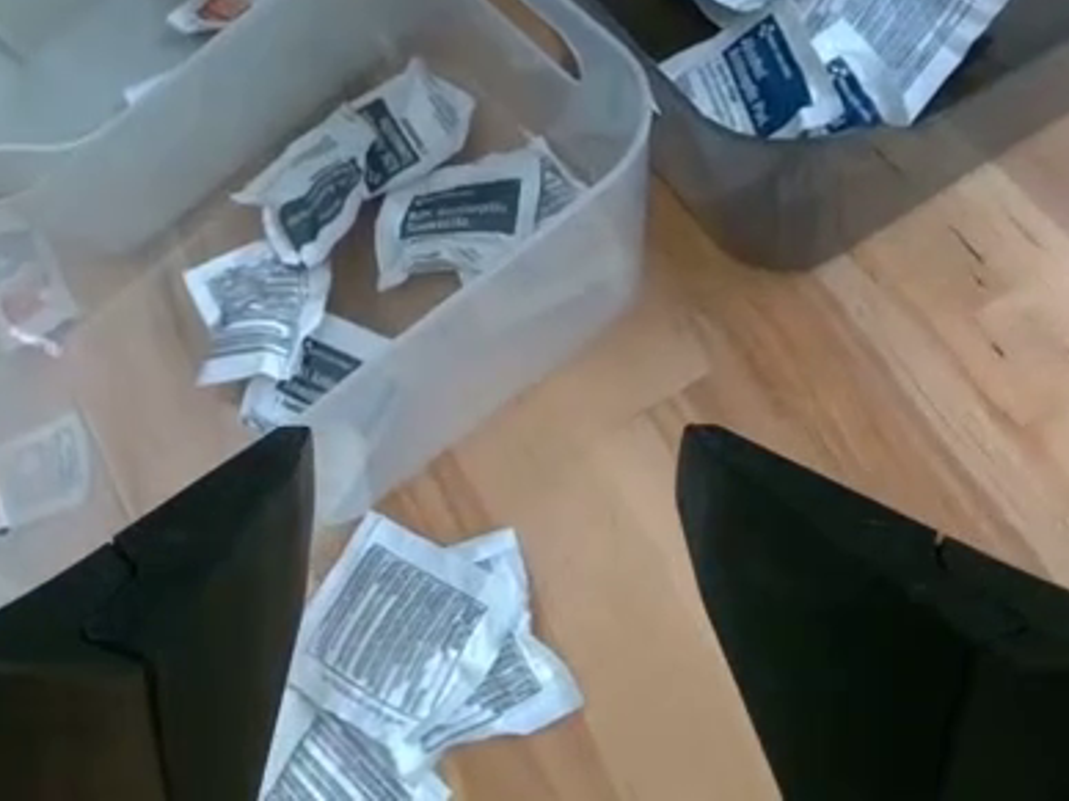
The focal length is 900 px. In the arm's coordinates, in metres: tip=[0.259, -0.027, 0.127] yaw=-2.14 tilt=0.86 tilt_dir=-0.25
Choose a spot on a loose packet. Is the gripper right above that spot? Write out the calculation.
Loose packet: at (409, 639)
Where the gripper would land: (660, 605)
Gap right in the picture ≈ -0.064 m
Gap up in the picture ≈ -0.006 m
Picture right, in the arm's axes = (cos(yaw), sin(yaw)) = (cos(-2.14), sin(-2.14)) = (-0.539, -0.842)
Picture up, in the arm's axes = (-sin(yaw), cos(yaw)) = (0.842, -0.539)
Move = gap right · picture right + gap up · picture up = -0.064 · (-0.539, -0.842) + (-0.006) · (0.842, -0.539) = (0.029, 0.057) m
Goal = tip + move = (0.259, -0.027) + (0.029, 0.057) = (0.288, 0.030) m
Distance to move = √(0.029² + 0.057²) = 0.064 m
Lined up (within 0.02 m)? 0.064 ≥ 0.02, so no
